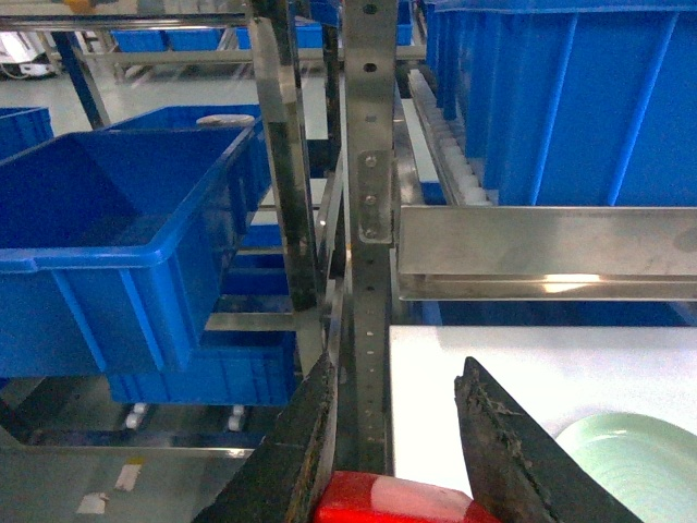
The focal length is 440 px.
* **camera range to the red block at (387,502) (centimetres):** 7.7
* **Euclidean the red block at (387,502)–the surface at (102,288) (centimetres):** 40.8
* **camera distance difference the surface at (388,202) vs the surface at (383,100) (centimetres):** 7.2
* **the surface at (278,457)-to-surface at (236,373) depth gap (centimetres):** 82.8
